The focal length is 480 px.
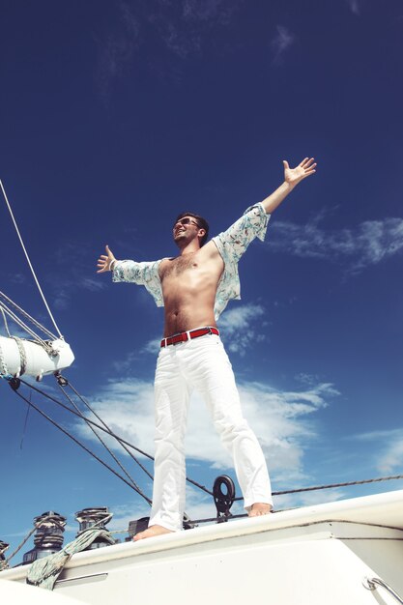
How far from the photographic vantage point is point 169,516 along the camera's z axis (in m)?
3.13

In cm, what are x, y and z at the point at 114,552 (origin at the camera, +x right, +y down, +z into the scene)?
(-42, 121, 233)

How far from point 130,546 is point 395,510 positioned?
1.22 m

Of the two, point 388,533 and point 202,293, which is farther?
point 202,293

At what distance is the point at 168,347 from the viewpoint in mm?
3605

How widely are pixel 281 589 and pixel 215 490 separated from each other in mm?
1887

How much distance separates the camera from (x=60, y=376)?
11016 mm

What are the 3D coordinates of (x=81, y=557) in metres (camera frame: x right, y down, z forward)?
(-0.62, 1.31, 2.49)

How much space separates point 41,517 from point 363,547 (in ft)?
19.6

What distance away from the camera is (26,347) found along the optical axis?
11594 mm

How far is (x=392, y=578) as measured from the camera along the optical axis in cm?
179

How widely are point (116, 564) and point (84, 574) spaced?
24 cm

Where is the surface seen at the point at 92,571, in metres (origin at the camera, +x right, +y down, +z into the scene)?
(-0.54, 1.33, 2.38)

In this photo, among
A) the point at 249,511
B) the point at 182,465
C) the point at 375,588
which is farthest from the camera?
the point at 182,465

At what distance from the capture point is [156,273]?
14.1ft

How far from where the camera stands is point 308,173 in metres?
3.82

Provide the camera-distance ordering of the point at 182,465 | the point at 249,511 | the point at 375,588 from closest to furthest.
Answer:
the point at 375,588
the point at 249,511
the point at 182,465

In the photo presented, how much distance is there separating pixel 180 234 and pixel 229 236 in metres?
0.57

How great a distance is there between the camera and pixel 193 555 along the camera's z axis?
2055mm

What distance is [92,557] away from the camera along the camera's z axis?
7.95 feet

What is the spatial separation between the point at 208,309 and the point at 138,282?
1.04 metres

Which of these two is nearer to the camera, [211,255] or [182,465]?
[182,465]

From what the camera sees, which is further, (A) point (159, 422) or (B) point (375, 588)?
(A) point (159, 422)
